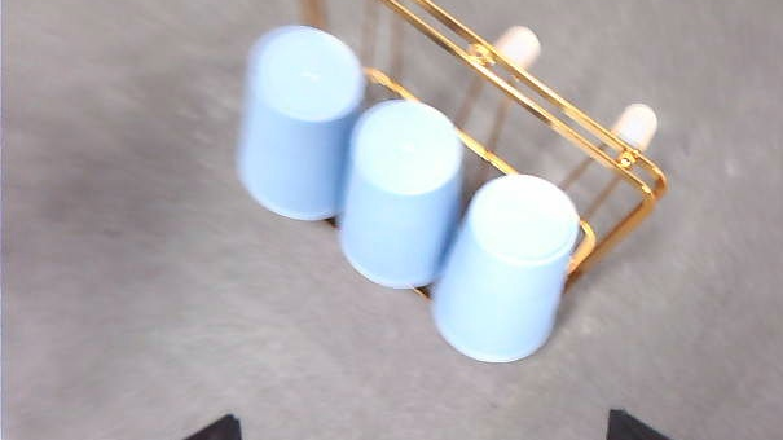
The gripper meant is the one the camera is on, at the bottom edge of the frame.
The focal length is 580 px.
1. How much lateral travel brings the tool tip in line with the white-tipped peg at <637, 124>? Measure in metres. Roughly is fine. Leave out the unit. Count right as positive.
0.12
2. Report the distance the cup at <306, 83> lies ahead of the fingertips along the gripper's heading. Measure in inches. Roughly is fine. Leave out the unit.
9
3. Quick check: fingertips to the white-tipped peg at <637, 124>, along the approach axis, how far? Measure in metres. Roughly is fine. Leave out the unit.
0.23
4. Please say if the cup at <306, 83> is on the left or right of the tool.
left
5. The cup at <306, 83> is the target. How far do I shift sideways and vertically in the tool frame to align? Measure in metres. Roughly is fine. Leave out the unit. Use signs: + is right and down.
-0.06, -0.06
